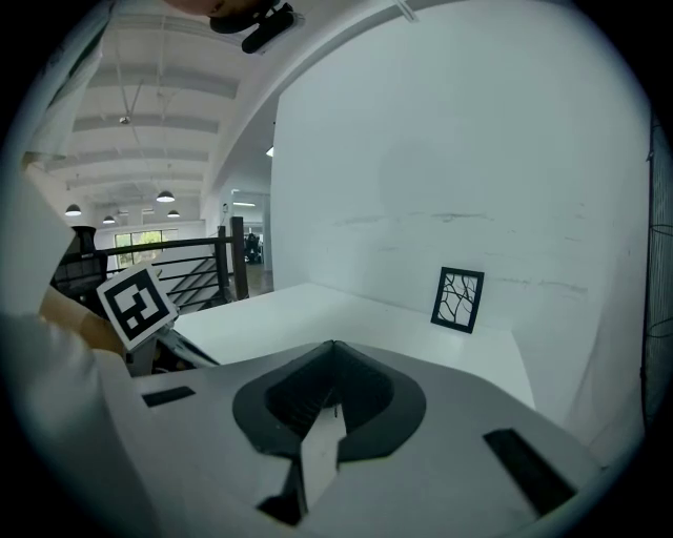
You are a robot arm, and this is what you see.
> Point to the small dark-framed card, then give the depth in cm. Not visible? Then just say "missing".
x=459, y=298, 34 cm
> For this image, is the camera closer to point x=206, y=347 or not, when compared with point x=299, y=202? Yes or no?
yes
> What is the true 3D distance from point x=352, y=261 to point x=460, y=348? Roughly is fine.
43 cm
